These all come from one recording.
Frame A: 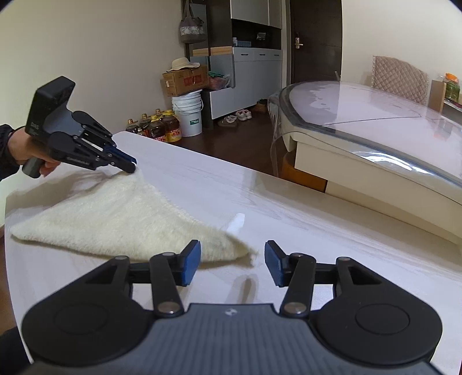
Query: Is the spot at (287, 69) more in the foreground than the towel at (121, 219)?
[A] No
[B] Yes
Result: [A]
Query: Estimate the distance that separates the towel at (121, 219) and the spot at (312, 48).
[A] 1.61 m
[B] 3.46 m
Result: [B]
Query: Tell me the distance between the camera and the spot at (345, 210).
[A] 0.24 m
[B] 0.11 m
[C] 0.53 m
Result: [A]
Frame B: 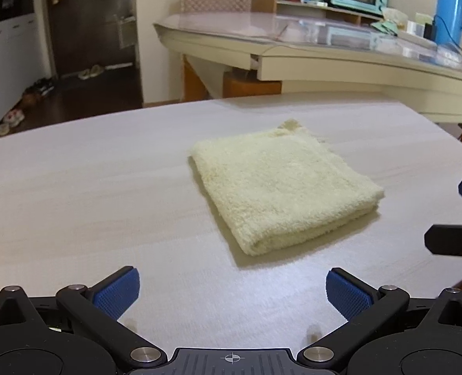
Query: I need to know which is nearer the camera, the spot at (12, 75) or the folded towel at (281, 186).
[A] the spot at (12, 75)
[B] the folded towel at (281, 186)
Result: [B]
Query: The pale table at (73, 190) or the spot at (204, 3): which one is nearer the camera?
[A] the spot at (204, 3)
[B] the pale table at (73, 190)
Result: [B]
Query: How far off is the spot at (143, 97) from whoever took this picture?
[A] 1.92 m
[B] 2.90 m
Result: [A]
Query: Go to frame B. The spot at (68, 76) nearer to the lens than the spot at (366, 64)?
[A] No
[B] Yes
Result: [A]
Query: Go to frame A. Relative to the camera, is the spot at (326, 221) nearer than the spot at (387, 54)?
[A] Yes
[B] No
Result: [A]
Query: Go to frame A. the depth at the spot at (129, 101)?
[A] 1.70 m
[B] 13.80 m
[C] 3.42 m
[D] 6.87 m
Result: [A]
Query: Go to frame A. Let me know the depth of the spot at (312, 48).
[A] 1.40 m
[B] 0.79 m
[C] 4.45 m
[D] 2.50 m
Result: [D]
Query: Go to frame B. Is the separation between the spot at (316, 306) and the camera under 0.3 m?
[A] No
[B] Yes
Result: [B]
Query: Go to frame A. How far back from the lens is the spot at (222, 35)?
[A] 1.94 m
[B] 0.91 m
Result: [A]
